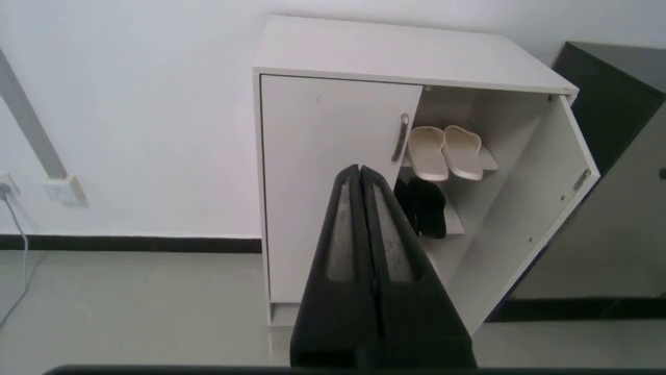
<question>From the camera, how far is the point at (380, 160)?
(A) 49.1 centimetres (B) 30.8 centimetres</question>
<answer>(A) 49.1 centimetres</answer>
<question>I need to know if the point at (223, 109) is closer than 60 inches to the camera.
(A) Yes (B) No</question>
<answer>(A) Yes</answer>
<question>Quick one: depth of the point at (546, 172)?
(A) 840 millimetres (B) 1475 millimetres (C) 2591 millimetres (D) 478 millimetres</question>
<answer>(D) 478 millimetres</answer>
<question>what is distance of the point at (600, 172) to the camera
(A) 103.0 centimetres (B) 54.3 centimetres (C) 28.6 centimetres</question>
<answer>(B) 54.3 centimetres</answer>
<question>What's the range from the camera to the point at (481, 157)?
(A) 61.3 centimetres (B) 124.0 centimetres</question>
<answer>(A) 61.3 centimetres</answer>
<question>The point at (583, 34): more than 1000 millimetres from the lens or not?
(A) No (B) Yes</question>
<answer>(A) No</answer>
